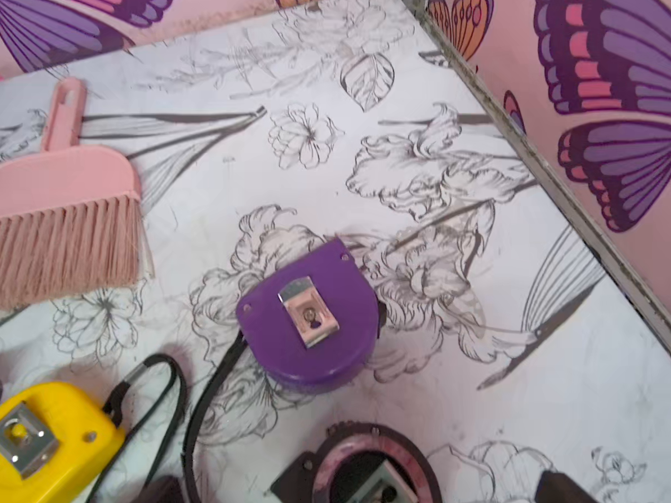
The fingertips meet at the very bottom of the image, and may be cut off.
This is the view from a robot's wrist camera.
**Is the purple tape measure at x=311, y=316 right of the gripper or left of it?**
left

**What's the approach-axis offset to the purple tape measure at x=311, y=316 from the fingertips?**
3.8 inches

